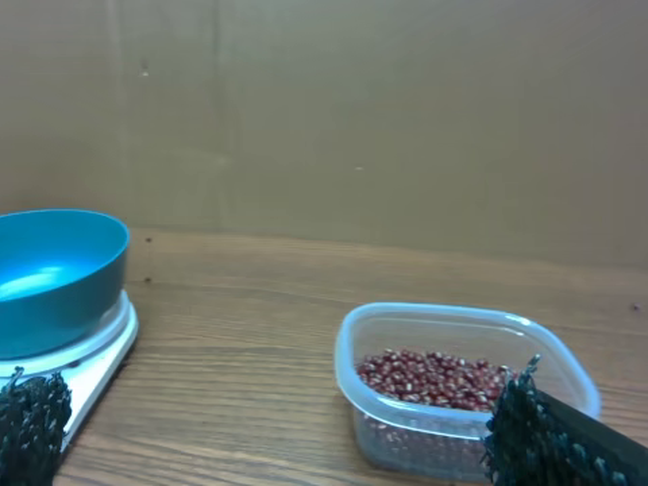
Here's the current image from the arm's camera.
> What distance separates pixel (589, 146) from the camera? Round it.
I'd estimate 22 inches.
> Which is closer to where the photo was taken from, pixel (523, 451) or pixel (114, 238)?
That's pixel (523, 451).
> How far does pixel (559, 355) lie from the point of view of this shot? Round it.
12 inches or so.
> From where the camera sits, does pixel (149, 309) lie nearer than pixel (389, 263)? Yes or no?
Yes
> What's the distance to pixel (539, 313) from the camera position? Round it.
It's about 20 inches away.
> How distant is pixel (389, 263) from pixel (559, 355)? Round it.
About 11 inches apart.
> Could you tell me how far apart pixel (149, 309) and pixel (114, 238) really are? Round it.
About 4 inches.
